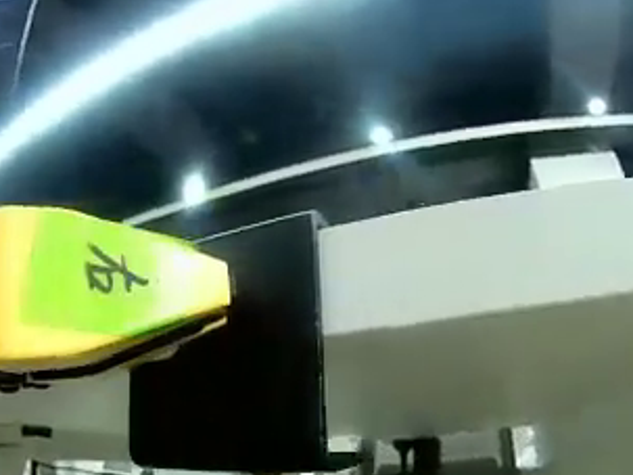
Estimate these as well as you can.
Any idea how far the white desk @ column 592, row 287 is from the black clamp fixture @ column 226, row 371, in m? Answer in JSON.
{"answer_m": 0.07}
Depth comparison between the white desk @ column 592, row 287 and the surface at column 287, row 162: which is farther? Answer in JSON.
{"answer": "surface at column 287, row 162"}
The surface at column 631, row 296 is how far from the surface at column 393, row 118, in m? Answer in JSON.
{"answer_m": 3.41}
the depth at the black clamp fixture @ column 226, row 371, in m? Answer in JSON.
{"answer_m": 0.09}
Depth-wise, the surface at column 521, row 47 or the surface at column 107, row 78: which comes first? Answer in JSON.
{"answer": "surface at column 107, row 78"}
